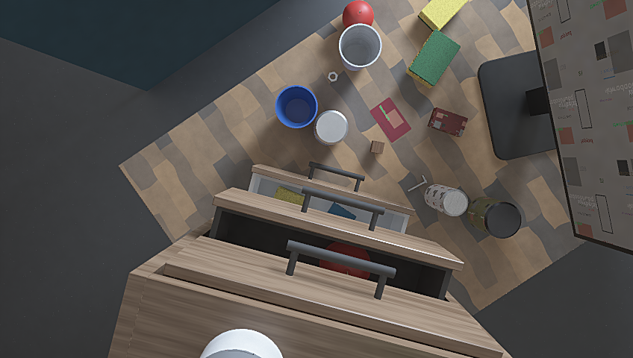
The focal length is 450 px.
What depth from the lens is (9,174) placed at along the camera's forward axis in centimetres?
166.0

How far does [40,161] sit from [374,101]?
1338 millimetres

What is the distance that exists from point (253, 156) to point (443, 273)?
1.725 ft

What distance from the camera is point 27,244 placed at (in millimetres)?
1676

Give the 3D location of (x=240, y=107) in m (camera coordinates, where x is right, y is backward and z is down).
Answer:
(-0.165, -0.975, -0.155)

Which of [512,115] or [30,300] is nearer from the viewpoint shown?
[512,115]

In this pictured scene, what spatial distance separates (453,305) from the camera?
0.53 meters

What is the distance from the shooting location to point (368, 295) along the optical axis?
0.47 metres

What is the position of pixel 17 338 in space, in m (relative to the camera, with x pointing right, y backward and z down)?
(-1.132, -1.697, 0.604)

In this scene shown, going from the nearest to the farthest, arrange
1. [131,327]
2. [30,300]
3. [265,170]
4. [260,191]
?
[131,327], [265,170], [260,191], [30,300]

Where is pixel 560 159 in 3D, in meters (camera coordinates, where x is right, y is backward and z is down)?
(0.477, -0.875, -0.037)

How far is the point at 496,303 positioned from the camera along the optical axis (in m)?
1.71

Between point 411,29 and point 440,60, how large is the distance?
0.10m

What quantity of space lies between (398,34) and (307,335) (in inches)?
29.73

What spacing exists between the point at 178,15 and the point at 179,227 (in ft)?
2.06

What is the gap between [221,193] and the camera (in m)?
0.58

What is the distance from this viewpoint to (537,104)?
0.93m

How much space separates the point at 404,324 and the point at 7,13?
2.898ft

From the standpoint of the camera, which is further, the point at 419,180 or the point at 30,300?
the point at 30,300

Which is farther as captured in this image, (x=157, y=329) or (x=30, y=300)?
(x=30, y=300)

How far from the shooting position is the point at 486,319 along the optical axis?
1.71 m

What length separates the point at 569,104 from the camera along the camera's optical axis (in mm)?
803

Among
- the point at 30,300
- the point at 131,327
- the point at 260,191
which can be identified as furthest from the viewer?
the point at 30,300
